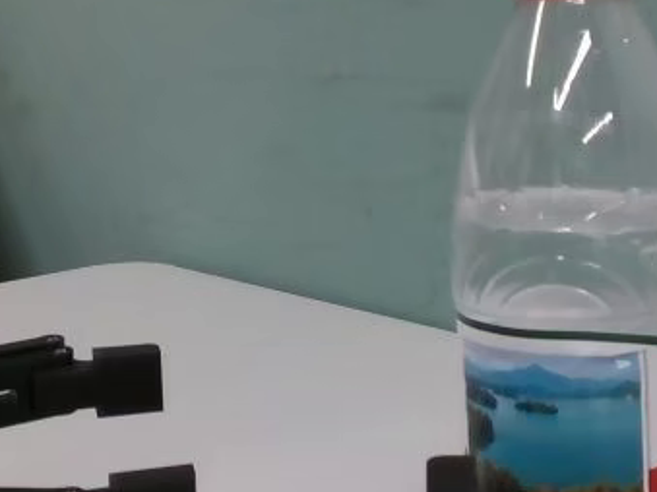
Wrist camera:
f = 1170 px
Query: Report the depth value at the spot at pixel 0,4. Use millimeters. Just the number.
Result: 1186
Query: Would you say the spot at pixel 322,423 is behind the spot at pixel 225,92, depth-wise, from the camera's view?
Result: no
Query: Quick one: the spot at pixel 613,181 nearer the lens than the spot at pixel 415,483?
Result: yes
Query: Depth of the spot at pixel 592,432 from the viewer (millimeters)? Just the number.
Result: 273
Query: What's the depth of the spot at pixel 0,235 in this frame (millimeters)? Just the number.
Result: 1305
